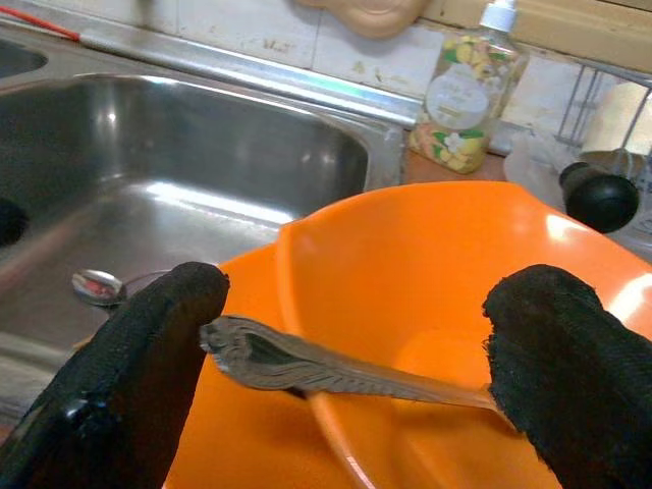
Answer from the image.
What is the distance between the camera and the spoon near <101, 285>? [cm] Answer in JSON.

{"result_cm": 40.9}

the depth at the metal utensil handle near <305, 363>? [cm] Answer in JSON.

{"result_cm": 10.2}

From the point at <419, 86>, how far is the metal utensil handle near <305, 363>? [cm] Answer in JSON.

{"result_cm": 48.9}

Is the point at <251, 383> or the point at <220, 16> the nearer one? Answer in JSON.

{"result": "point at <251, 383>"}

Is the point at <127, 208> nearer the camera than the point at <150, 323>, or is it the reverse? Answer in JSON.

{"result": "point at <150, 323>"}

